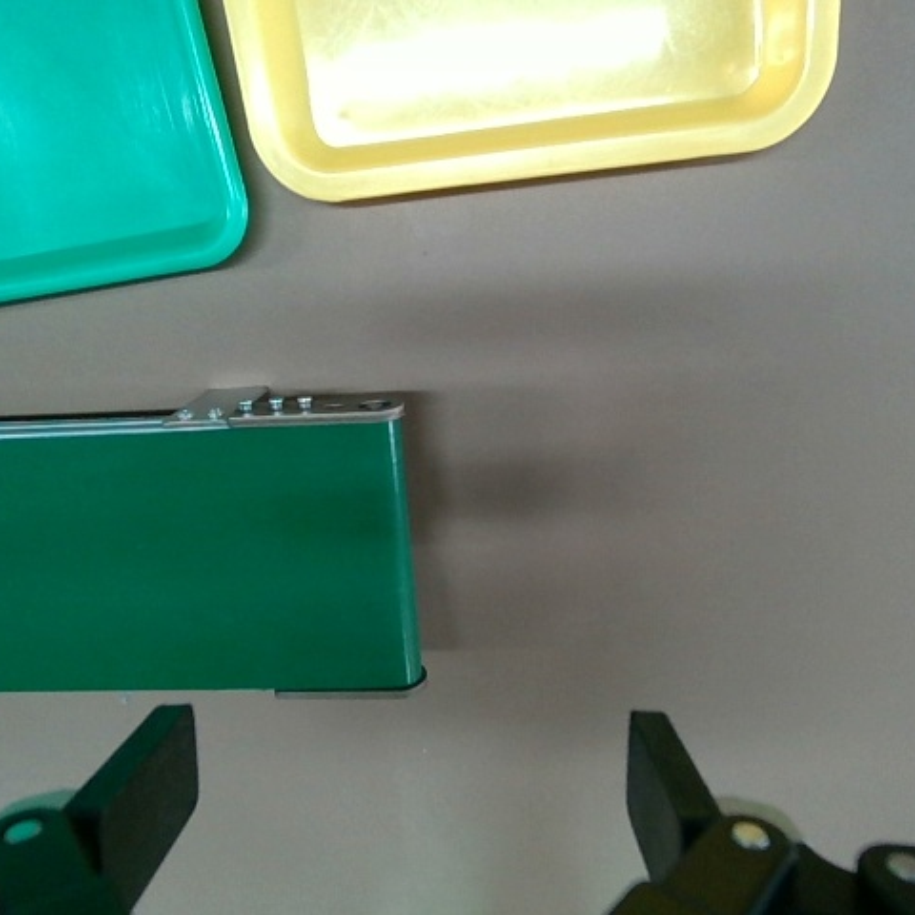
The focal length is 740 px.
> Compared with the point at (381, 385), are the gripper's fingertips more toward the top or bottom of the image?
bottom
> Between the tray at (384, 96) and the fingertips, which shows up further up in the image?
the tray at (384, 96)
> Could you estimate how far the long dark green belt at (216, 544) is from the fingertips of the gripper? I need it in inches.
9.4
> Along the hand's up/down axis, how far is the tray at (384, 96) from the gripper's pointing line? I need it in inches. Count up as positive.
+8.4
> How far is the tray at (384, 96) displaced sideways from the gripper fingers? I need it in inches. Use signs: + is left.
+1.1
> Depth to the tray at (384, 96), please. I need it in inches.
14.1
